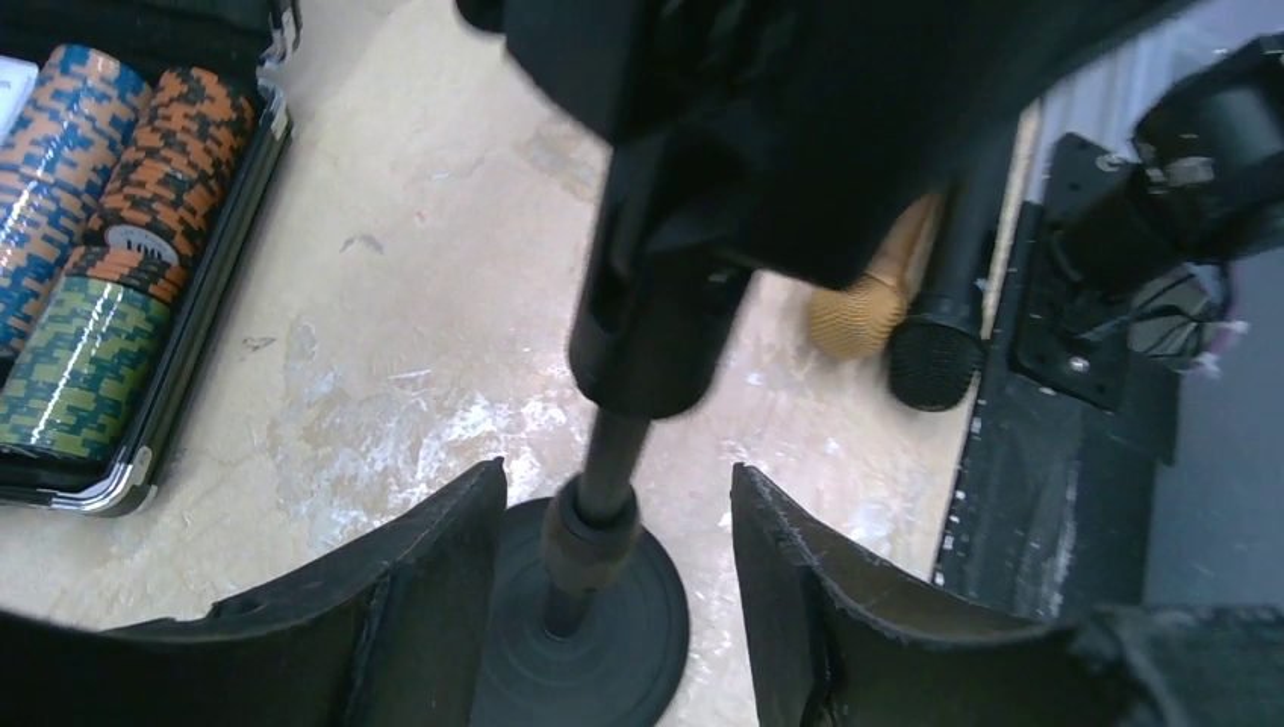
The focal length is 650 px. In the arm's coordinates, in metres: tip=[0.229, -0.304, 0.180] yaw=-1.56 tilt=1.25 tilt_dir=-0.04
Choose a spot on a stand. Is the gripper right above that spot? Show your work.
Stand: at (623, 645)
Going straight down, the gripper lands at: (617, 475)
Offset right in the picture ≈ 0.024 m
Offset up in the picture ≈ -0.035 m
Picture right, in the arm's axes = (cos(yaw), sin(yaw)) = (cos(-1.56), sin(-1.56)) = (0.011, -1.000)
Picture up, in the arm's axes = (-sin(yaw), cos(yaw)) = (1.000, 0.011)
Move = offset right × picture right + offset up × picture up = 0.024 × (0.011, -1.000) + (-0.035) × (1.000, 0.011) = (-0.035, -0.024) m
Goal = tip + move = (0.229, -0.304) + (-0.035, -0.024) = (0.194, -0.328) m
Length of the move = √((-0.035)² + (-0.024)²) = 0.042 m
Lined up (within 0.02 m)? 0.042 ≥ 0.02, so no
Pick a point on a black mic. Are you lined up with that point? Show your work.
Black mic: at (936, 359)
Going straight down, the gripper lands at: (617, 475)
Offset right in the picture ≈ 0.180 m
Offset up in the picture ≈ 0.100 m
Picture right, in the arm's axes = (cos(yaw), sin(yaw)) = (cos(-1.56), sin(-1.56)) = (0.011, -1.000)
Picture up, in the arm's axes = (-sin(yaw), cos(yaw)) = (1.000, 0.011)
Move = offset right × picture right + offset up × picture up = 0.180 × (0.011, -1.000) + 0.100 × (1.000, 0.011) = (0.102, -0.179) m
Goal = tip + move = (0.229, -0.304) + (0.102, -0.179) = (0.331, -0.483) m
Length of the move = √(0.102² + (-0.179)²) = 0.206 m
Lined up (within 0.02 m)? 0.206 ≥ 0.02, so no
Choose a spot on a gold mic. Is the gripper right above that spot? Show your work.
Gold mic: at (862, 312)
Going straight down, the gripper lands at: (617, 475)
Offset right in the picture ≈ 0.139 m
Offset up in the picture ≈ 0.121 m
Picture right, in the arm's axes = (cos(yaw), sin(yaw)) = (cos(-1.56), sin(-1.56)) = (0.011, -1.000)
Picture up, in the arm's axes = (-sin(yaw), cos(yaw)) = (1.000, 0.011)
Move = offset right × picture right + offset up × picture up = 0.139 × (0.011, -1.000) + 0.121 × (1.000, 0.011) = (0.123, -0.138) m
Goal = tip + move = (0.229, -0.304) + (0.123, -0.138) = (0.352, -0.442) m
Length of the move = √(0.123² + (-0.138)²) = 0.185 m
Lined up (within 0.02 m)? 0.185 ≥ 0.02, so no
